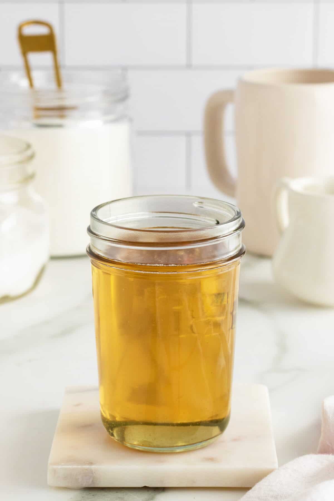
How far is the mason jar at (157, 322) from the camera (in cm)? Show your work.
Opposite edges: (165, 195), (165, 451)
True size ≈ 11.0 cm
Size in pixels = 451 − 195 = 256 px
Focal length ≈ 1420 px
Depth = focal length × true size ÷ size in pixels = 1420 × 11.0 ÷ 256 = 61.0 cm
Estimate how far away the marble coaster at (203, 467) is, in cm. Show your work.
Opposite edges: (53, 438), (274, 438)
True size ≈ 9.5 cm
Size in pixels = 274 − 53 = 221 px
Depth = focal length × true size ÷ size in pixels = 1420 × 9.5 ÷ 221 = 61.0 cm
